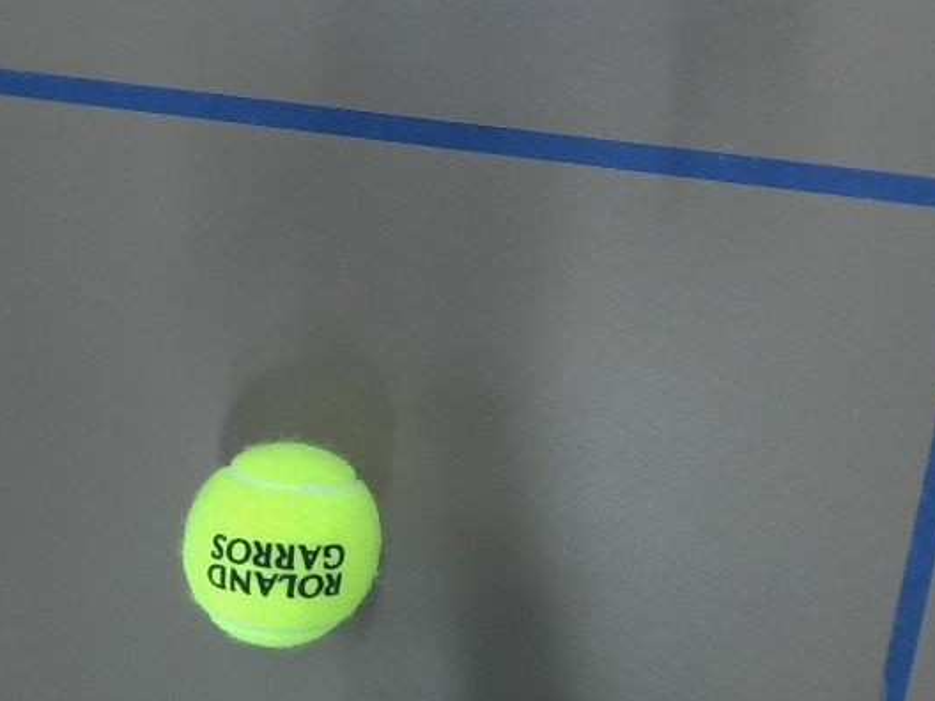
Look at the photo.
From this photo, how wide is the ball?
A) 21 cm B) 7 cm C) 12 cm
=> B) 7 cm
